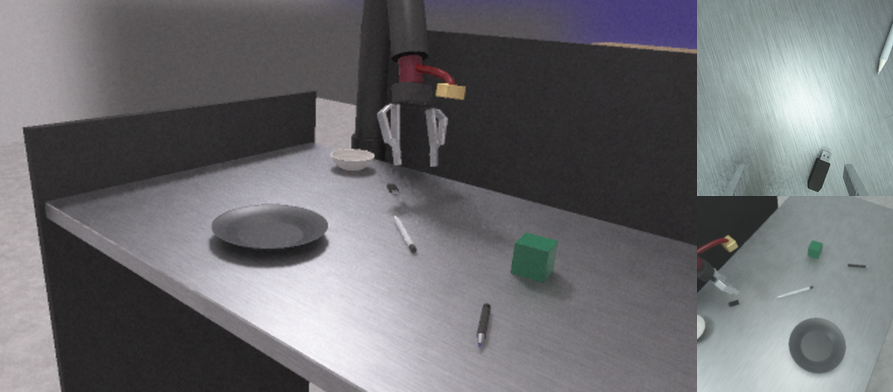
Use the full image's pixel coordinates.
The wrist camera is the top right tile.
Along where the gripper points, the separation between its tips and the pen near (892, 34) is 12.0 centimetres.
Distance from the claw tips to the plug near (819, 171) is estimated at 6.1 centimetres.
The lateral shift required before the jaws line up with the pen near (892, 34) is 13.4 centimetres right.
